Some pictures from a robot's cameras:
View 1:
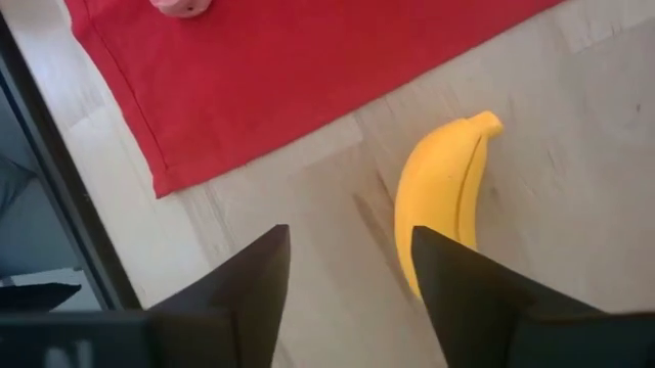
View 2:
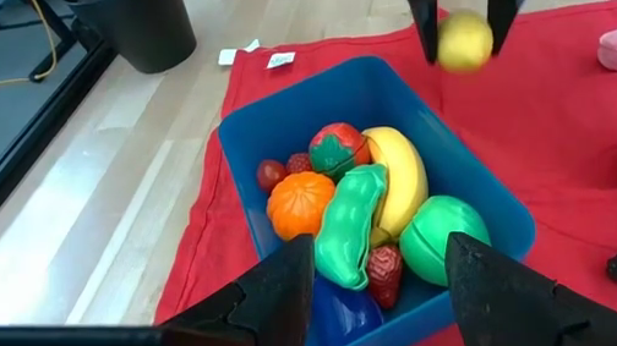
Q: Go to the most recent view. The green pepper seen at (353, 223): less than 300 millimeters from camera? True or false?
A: true
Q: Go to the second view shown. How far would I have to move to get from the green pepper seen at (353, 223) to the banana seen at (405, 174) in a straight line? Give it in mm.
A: Straight line: 59 millimeters.
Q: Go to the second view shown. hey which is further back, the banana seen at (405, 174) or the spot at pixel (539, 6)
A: The spot at pixel (539, 6) lies farther out.
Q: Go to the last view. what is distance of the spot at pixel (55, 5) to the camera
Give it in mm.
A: 3350 millimeters, roughly.
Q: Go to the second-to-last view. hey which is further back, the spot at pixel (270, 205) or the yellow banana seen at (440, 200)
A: Farther: the spot at pixel (270, 205)
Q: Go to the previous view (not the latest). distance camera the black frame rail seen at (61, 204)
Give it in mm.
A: Roughly 233 millimeters from the viewpoint.
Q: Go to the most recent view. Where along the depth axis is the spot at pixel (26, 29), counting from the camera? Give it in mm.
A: Roughly 3174 millimeters.
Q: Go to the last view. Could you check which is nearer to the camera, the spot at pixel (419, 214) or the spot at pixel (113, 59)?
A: Pretty sure it's the spot at pixel (419, 214).
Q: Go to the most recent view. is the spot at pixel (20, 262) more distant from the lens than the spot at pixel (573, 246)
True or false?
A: true
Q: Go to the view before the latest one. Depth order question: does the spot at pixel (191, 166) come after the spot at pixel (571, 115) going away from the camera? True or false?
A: true
